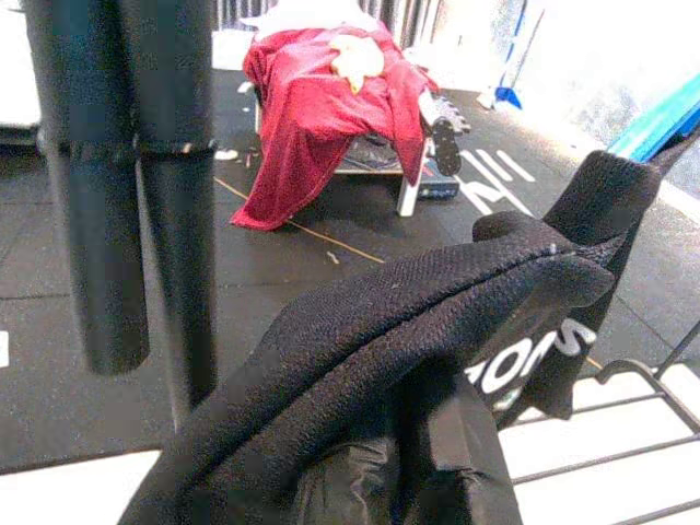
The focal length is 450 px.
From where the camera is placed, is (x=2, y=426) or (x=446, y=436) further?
(x=2, y=426)

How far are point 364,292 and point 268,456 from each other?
2.9 centimetres

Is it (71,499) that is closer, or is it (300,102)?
(71,499)

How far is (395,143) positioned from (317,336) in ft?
4.015

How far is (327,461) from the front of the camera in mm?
61

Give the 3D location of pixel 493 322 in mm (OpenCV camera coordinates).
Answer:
(22, 10, 71)

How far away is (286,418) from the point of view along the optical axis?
0.066 metres

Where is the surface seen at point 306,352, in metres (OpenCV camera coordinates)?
(-0.007, 0.014, 0.067)

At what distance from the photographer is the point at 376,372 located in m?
0.064

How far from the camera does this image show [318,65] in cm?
130.3

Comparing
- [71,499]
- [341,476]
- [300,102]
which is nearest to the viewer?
[341,476]

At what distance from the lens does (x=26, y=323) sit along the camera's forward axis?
3.374 ft

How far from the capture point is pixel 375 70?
133.0cm

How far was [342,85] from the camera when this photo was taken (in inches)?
49.09

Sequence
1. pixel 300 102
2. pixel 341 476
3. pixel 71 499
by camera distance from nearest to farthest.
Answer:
1. pixel 341 476
2. pixel 71 499
3. pixel 300 102

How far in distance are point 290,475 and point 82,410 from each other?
1.025 meters

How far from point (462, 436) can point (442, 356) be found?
0.012 m

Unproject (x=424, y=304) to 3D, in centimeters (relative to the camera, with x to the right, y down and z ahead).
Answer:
(1.1, 0.7, 6.9)

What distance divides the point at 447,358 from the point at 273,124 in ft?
4.440

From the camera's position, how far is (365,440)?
0.061 metres

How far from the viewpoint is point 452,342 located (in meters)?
0.067

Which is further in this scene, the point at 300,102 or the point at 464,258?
the point at 300,102

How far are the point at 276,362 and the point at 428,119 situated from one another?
1230 mm
